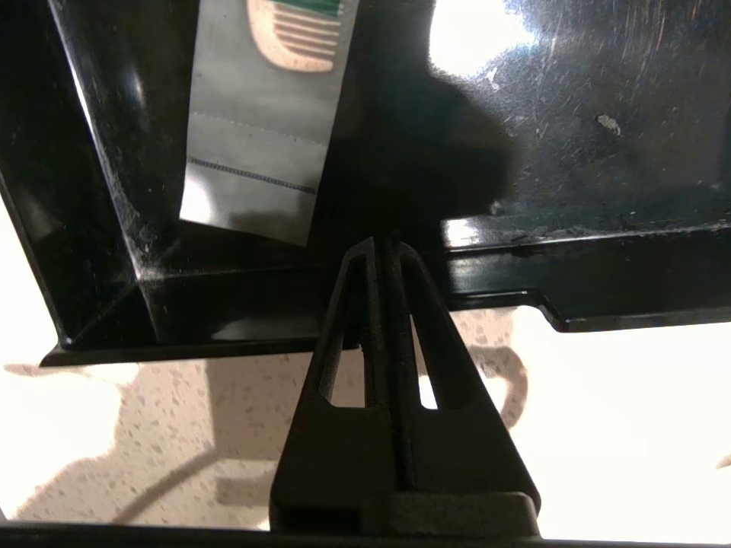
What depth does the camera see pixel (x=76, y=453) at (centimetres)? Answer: 19.6 cm
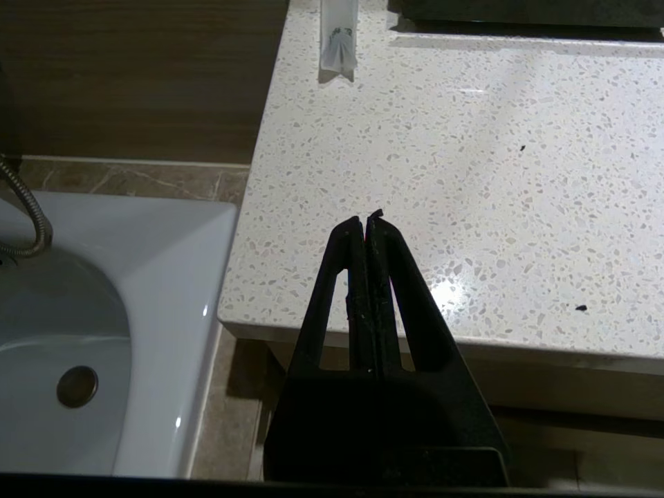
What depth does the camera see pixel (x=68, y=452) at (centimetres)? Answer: 84.0 cm
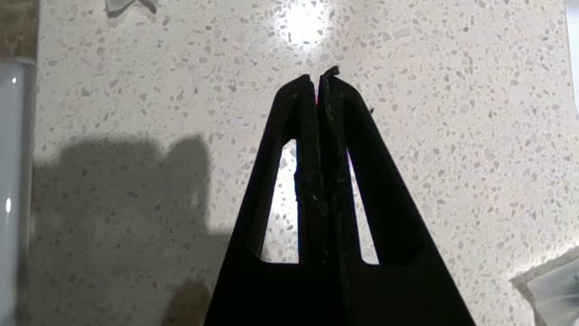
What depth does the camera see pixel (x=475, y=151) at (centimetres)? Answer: 32.8 cm
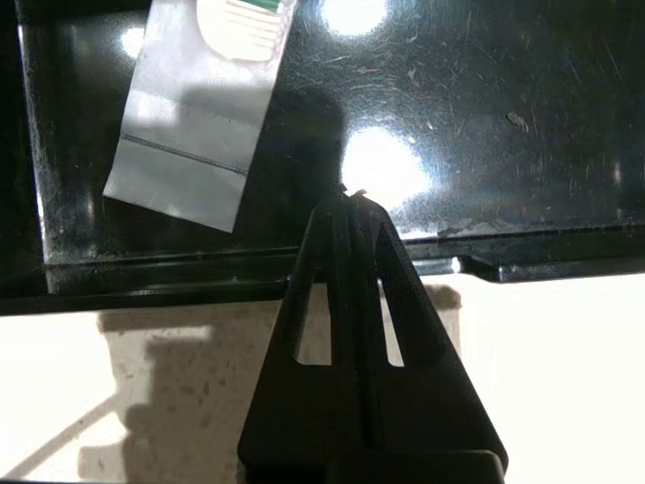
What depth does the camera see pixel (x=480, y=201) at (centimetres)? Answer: 15.0 cm
